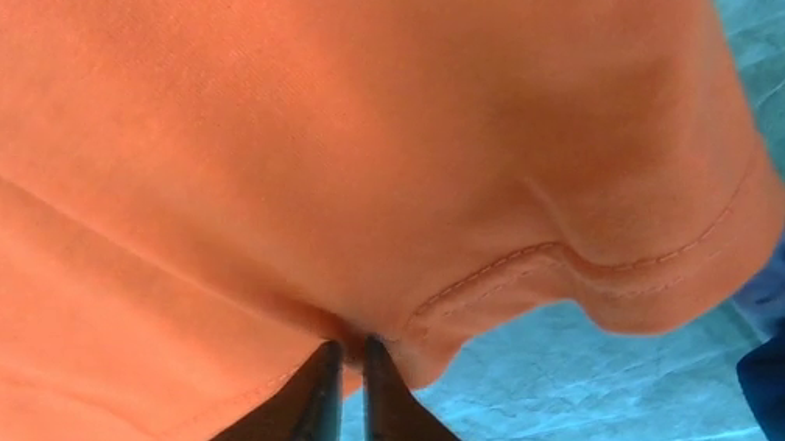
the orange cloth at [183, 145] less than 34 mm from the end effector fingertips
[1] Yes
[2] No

2

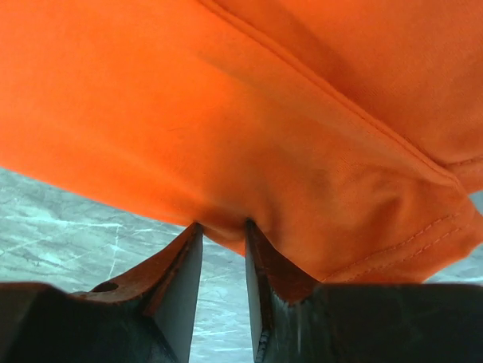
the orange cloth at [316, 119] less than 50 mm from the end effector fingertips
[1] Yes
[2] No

2

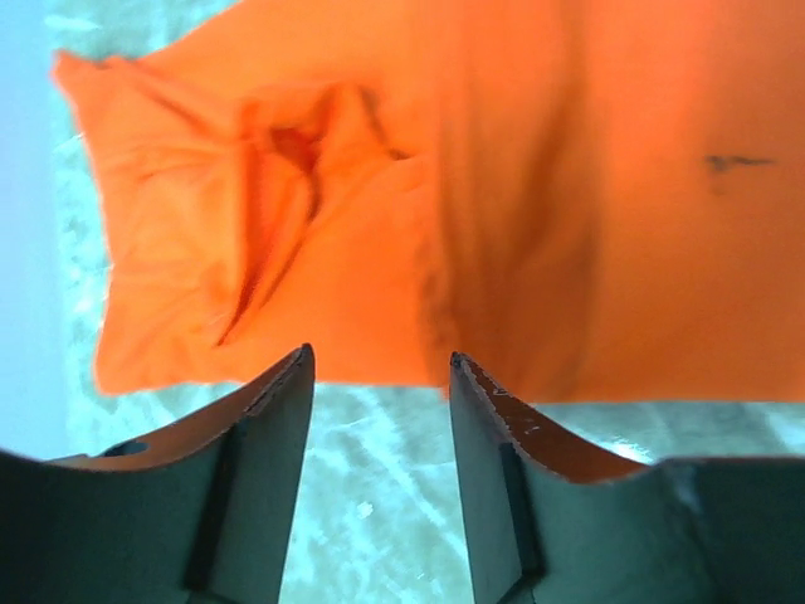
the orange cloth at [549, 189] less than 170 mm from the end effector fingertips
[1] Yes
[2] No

1

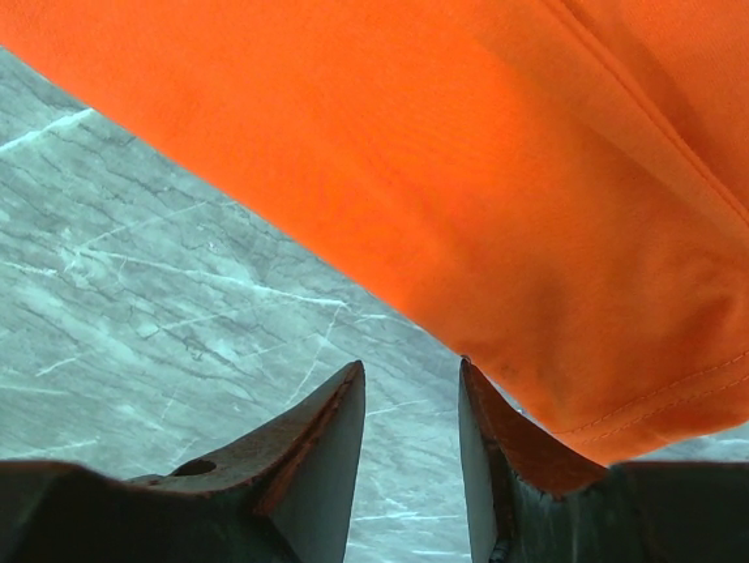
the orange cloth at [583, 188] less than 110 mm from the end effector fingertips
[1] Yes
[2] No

1

